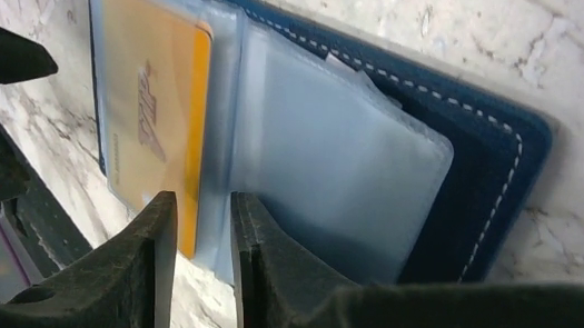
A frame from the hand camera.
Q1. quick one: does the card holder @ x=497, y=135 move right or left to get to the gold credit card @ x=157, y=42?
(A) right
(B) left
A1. B

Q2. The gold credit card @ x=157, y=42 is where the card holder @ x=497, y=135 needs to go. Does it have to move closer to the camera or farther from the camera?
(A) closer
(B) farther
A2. B

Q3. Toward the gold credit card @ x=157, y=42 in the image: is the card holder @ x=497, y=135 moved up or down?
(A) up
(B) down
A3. A

